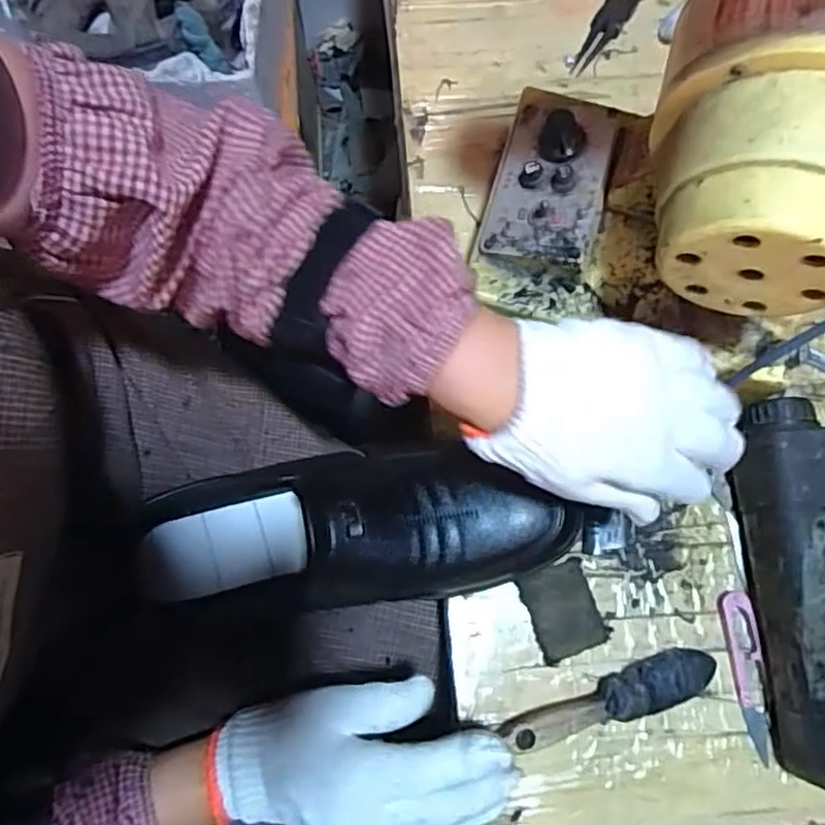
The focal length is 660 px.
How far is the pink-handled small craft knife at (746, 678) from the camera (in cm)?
41.8
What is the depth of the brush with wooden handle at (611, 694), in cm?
40.1
